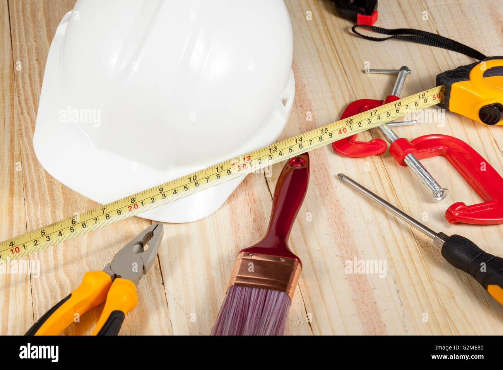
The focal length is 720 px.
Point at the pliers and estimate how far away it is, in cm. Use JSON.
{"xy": [106, 289], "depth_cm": 58.0}
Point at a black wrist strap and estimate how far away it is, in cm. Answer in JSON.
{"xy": [420, 39], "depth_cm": 78.3}
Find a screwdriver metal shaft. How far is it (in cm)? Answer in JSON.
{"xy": [393, 210], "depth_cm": 64.8}
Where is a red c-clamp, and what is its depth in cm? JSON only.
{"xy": [351, 141], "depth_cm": 68.7}
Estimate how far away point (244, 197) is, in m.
0.677
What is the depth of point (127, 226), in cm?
65.3
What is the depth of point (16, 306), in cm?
61.0
